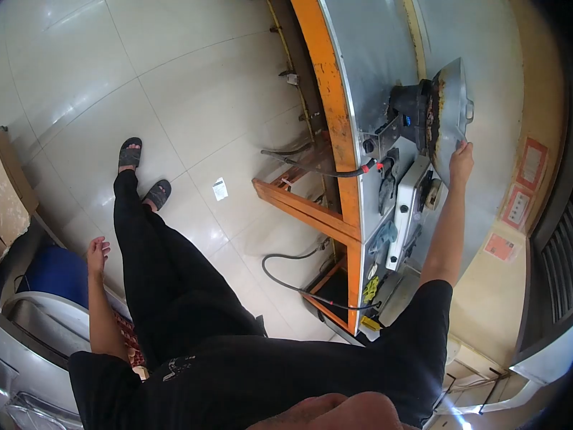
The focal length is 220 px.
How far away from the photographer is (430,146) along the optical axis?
0.626 metres

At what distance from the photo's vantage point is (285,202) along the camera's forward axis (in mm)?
1247

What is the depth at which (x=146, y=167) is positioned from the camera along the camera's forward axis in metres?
0.931

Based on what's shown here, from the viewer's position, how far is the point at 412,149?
1.033m

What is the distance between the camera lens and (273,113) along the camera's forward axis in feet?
4.433

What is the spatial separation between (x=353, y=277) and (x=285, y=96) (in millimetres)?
1230

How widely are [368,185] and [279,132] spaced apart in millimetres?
861

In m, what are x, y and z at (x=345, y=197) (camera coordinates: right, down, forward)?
(0.233, -0.070, 0.851)

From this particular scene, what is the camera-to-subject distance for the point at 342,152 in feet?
2.290

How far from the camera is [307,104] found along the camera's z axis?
150.2cm

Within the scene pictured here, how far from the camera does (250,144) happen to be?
4.367 feet

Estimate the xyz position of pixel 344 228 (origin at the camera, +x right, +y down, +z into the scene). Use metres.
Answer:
(0.262, 0.059, 0.967)

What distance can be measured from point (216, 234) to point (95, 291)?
1.042 meters

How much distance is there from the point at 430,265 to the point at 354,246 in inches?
25.82

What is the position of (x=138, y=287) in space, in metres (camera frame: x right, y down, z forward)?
(-0.371, 0.188, 0.449)

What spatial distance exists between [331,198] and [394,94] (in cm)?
136.3

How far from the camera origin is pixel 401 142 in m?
0.906
